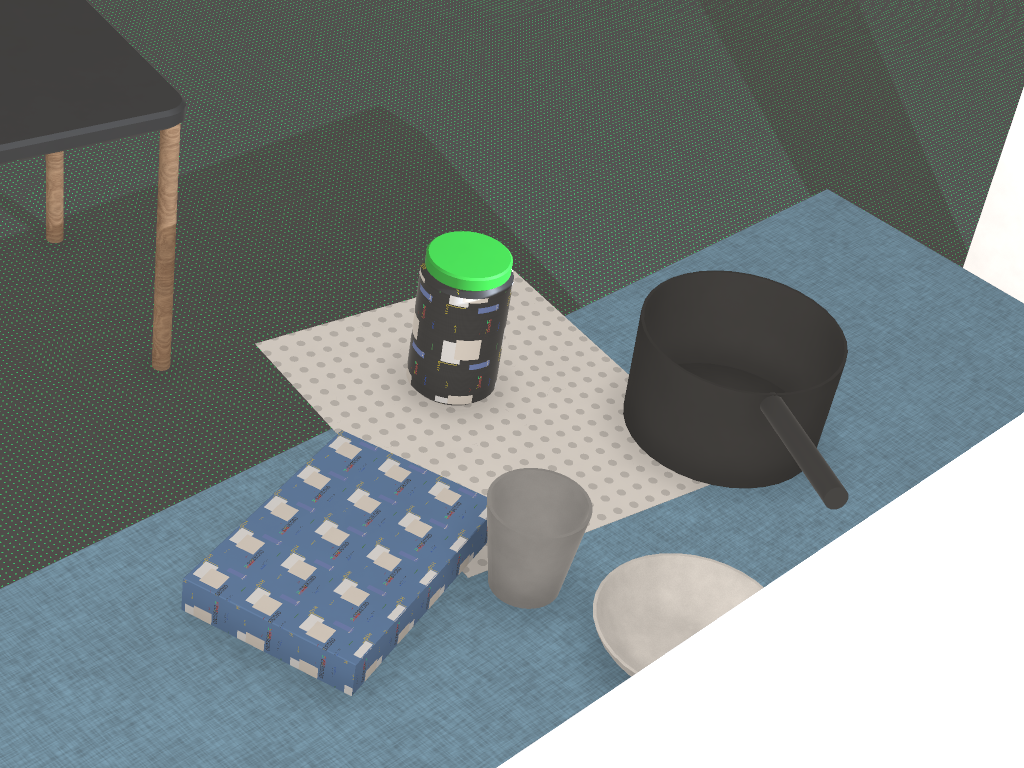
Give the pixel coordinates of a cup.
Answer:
(539,512)

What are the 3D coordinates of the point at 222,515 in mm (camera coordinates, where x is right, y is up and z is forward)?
(-255, -116, 1720)

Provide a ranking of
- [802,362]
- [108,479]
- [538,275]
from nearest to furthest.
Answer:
[802,362] < [108,479] < [538,275]

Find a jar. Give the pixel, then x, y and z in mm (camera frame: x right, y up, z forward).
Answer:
(460,318), at (-48, 61, 1820)

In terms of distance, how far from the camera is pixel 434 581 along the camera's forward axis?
64.77 inches

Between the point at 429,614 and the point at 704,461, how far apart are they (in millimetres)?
331

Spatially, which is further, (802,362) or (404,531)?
(802,362)

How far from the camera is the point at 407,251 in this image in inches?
131.76

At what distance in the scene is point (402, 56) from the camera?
3898 millimetres

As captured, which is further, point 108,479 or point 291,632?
point 108,479

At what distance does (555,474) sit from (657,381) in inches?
7.55

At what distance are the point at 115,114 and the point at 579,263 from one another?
98.3cm

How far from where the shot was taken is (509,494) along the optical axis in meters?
1.684

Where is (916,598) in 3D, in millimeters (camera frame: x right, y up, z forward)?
(228, -121, 1099)

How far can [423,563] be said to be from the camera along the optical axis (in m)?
1.652

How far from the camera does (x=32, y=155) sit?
2.614 m

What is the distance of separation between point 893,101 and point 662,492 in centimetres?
240.5

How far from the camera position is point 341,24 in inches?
156.30

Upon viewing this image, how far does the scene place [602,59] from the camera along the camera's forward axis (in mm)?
4008
